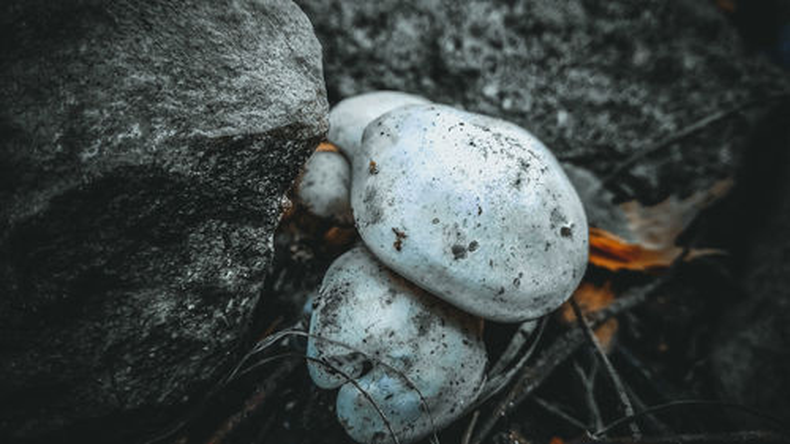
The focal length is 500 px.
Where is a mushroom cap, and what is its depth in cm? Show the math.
Position in the image: (468, 212)
Edge pixels: (364, 136), (575, 285)
Size in the image = sqrt((575 - 364)^2 + (285 - 136)^2) = 258 px
Physical size: about 6.2 cm
Depth = focal length * physical size / size in the image = 500 * 6.2 / 258 = 12.0 cm
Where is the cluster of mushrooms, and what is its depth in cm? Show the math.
Position in the image: (430, 256)
Edge pixels: (379, 440), (471, 114)
Size in the image = sqrt((471 - 379)^2 + (440 - 114)^2) = 339 px
Physical size: about 8.3 cm
Depth = focal length * physical size / size in the image = 500 * 8.3 / 339 = 12.2 cm
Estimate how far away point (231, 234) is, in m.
0.119
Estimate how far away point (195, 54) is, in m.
0.111
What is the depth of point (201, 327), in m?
0.119
